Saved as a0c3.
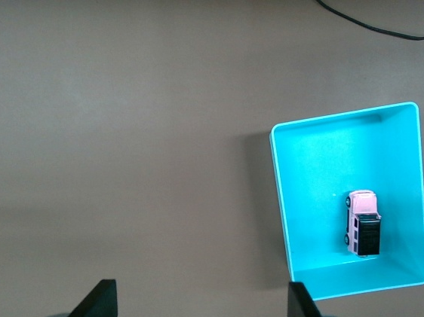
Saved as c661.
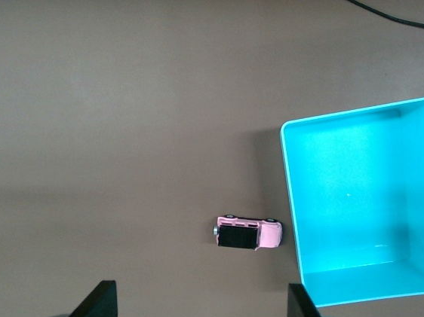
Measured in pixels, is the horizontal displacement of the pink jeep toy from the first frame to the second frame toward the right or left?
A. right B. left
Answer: B.
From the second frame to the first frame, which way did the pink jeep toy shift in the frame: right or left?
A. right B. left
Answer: A.
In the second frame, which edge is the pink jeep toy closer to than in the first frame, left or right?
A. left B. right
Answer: A.
